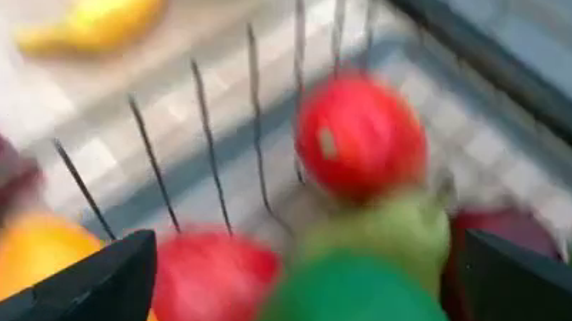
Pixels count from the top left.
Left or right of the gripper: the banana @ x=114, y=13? left
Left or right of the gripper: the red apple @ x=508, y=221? right
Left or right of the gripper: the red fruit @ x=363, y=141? right
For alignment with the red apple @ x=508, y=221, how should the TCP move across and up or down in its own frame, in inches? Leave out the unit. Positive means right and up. (4.0, -1.6)
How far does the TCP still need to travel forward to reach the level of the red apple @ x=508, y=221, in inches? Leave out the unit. 3.6
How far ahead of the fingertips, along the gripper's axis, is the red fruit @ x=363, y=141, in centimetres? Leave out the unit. 9.0
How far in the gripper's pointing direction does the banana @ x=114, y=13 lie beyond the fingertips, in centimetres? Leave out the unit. 22.9
